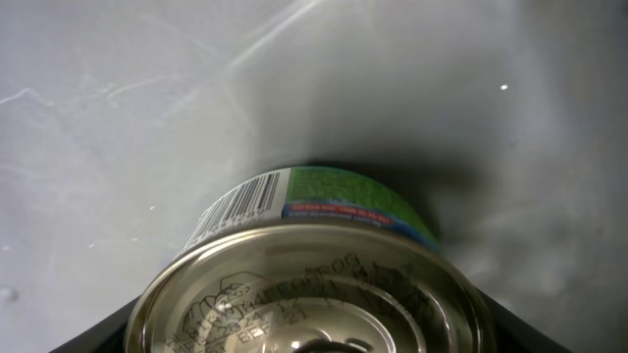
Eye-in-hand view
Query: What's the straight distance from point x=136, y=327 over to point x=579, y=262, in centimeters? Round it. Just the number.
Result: 12
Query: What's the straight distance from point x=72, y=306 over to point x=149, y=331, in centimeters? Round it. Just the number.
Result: 6
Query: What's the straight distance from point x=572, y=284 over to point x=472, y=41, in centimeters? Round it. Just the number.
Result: 8
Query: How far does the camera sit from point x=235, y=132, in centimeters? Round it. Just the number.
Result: 8
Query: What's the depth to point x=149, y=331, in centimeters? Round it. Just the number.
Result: 6
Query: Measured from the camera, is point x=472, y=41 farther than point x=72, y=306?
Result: No.
